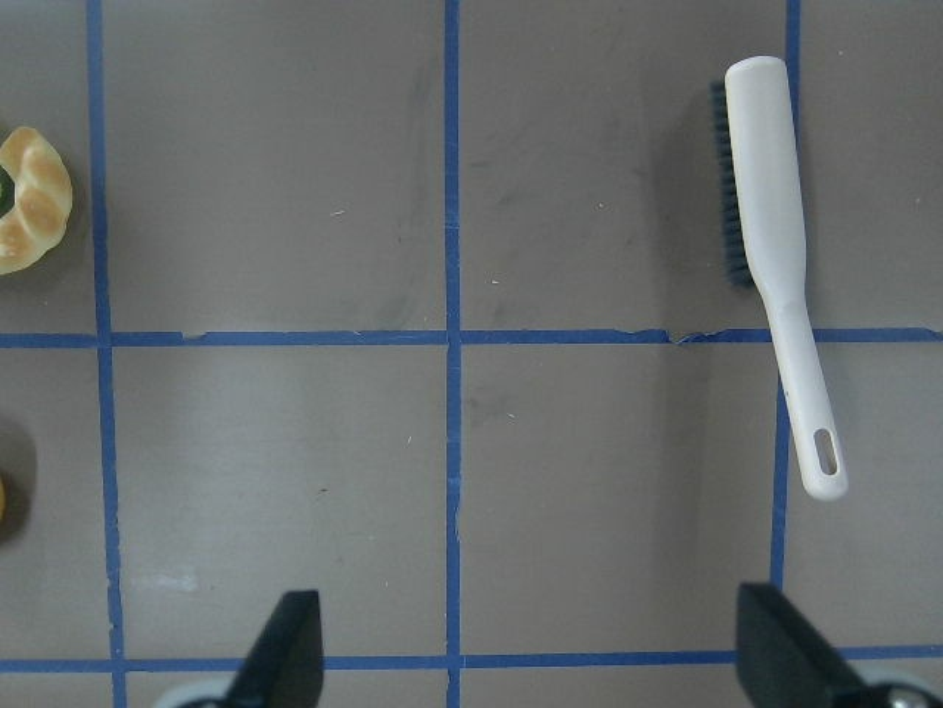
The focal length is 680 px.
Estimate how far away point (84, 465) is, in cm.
48.5
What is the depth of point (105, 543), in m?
0.490
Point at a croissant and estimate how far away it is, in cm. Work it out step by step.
Position in the image: (34, 221)
Endpoints: (36, 130), (36, 260)
Size in pixels = 260 − 130 = 130 px
Physical size ≈ 8.5 cm
Distance from the camera = focal length × physical size ÷ size in pixels = 680 × 8.5 ÷ 130 = 44.5 cm
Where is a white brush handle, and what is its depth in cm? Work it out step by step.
Position in the image: (758, 81)
Endpoints: (750, 59), (815, 496)
Size in pixels = √((815 − 750)² + (496 − 59)²) = 442 px
Physical size ≈ 27.6 cm
Distance from the camera = focal length × physical size ÷ size in pixels = 680 × 27.6 ÷ 442 = 42.5 cm
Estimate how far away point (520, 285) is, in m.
0.481
